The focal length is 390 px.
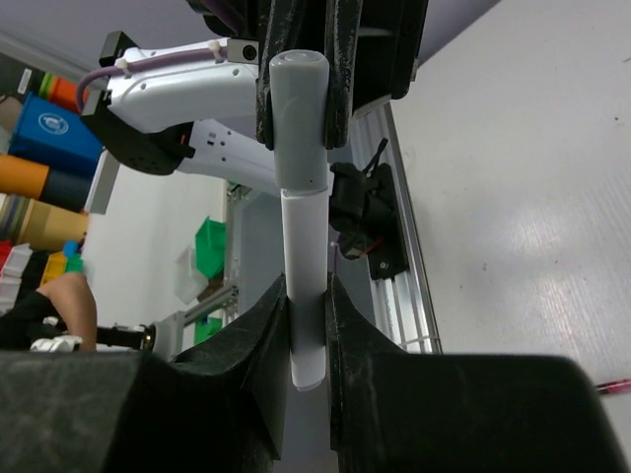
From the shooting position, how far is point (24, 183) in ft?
7.237

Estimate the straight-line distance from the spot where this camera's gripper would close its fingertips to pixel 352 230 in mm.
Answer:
430

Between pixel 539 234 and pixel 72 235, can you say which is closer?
pixel 539 234

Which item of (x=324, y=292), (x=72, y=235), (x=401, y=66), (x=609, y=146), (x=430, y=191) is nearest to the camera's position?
(x=324, y=292)

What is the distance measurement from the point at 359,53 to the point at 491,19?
1.886 feet

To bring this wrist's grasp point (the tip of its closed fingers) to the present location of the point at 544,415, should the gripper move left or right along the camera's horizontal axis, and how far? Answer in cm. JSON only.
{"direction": "right", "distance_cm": 2.3}

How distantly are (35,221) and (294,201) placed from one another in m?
2.575

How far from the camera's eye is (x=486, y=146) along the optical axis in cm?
53.7

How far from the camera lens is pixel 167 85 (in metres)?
0.319

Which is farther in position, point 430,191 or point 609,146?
point 430,191

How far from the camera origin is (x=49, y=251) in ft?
6.948

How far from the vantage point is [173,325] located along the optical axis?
1072 mm

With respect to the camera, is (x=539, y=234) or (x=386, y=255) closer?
(x=539, y=234)

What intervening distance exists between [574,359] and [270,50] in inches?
17.30

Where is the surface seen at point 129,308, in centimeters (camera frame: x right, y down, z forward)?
(-101.5, 39.2, 202.4)

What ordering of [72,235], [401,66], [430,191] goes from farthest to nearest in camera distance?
1. [72,235]
2. [430,191]
3. [401,66]

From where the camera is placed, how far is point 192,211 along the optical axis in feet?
7.481

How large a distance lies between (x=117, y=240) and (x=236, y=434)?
2.417 meters

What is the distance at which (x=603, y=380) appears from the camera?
1.209 feet

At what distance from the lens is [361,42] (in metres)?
0.140

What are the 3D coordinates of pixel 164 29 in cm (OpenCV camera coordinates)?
(-25.6, -33.2, 62.0)

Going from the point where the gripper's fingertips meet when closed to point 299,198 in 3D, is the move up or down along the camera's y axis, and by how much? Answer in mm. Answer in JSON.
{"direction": "up", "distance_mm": 28}

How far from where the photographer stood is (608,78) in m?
0.439

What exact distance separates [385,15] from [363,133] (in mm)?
622

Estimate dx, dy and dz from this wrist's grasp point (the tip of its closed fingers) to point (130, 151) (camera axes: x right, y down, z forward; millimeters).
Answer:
(-192, -104, 246)

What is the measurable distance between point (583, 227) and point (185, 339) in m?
0.993

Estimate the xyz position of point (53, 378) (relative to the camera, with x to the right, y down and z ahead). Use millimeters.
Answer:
(-23, 13, 33)
